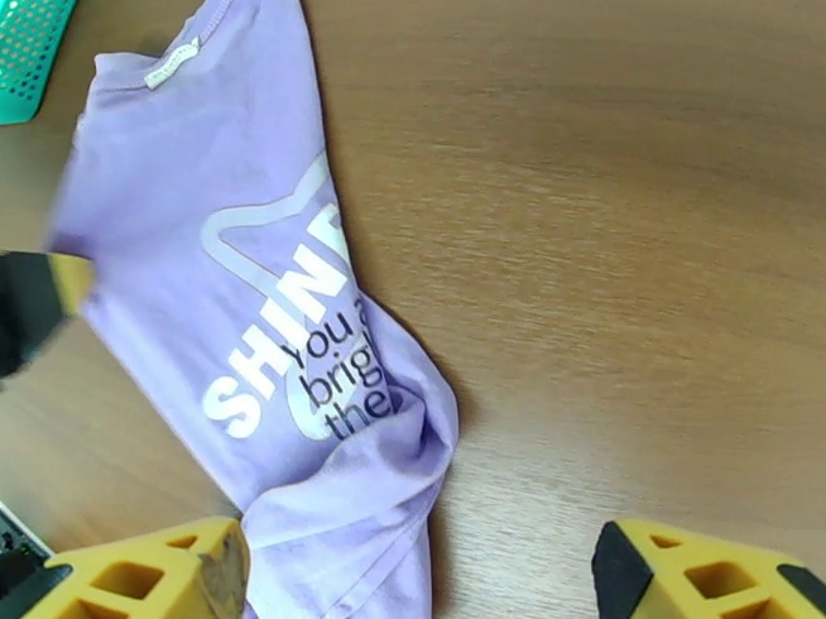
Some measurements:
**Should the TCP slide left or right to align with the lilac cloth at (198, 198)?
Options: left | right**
left

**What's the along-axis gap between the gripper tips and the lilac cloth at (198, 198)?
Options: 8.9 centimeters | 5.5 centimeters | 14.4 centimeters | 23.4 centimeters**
23.4 centimeters

